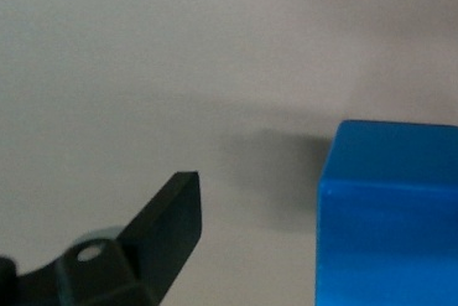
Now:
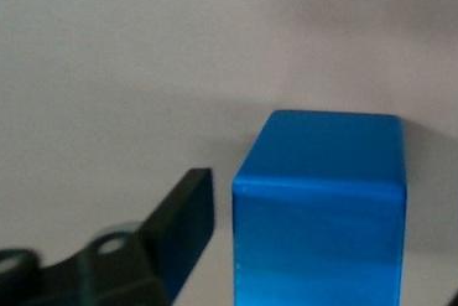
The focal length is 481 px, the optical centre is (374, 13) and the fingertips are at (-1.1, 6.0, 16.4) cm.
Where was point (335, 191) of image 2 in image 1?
[413, 197]
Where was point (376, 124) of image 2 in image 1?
[444, 134]
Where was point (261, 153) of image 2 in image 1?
[338, 159]
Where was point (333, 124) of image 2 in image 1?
[402, 134]
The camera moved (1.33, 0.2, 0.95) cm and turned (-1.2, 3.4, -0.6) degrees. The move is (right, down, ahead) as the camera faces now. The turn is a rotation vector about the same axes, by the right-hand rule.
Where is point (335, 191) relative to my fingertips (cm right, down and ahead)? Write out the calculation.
Match in image 1: (413, 197)
Lens distortion: small
Without the rotation = (413, 197) rotated by (1.2, -3.4, 0.6) degrees = (382, 185)
Disparity in x = 382 − 335 = 47 px
Pixels from centre = 382 − 374 = 8 px
Depth = (focal length × move right − pixels from centre × move ahead) ÷ disparity = (481 × 1.33 − 8 × 0.95) ÷ 47 = (639.73 − 7.6) ÷ 47 = 632.13 ÷ 47 = 13.4 cm
Right of the camera = (x − centre x) × depth ÷ focal length = (335 − 374) × 13.4 ÷ 481 = -1.1 cm
Down from the camera = (y − centre y) × depth ÷ focal length = (191 − 13) × 13.4 ÷ 481 = 5.0 cm
From the fingertips = (right, down, depth) − fingertips = (-1.1, 5.0, 13.4) − (-1.1, 6.0, 16.4) = (0.0, -1.0, -3.0) cm
Between the fingers? maybe
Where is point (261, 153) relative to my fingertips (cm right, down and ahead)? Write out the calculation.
Match in image 1: (338, 159)
Lens distortion: small
Without the rotation = (338, 159) rotated by (1.2, -3.4, 0.6) degrees = (308, 148)
Disparity in x = 308 − 261 = 47 px
Pixels from centre = 308 − 374 = -66 px
Depth = (focal length × move right − pixels from centre × move ahead) ÷ disparity = (481 × 1.33 − (-66) × 0.95) ÷ 47 = (639.73 − (-62.7)) ÷ 47 = 702.43 ÷ 47 = 14.9 cm
Right of the camera = (x − centre x) × depth ÷ focal length = (261 − 374) × 14.9 ÷ 481 = -3.5 cm
Down from the camera = (y − centre y) × depth ÷ focal length = (153 − 13) × 14.9 ÷ 481 = 4.3 cm
From the fingertips = (right, down, depth) − fingertips = (-3.5, 4.3, 14.9) − (-1.1, 6.0, 16.4) = (-2.4, -1.7, -1.5) cm
Between the fingers? maybe
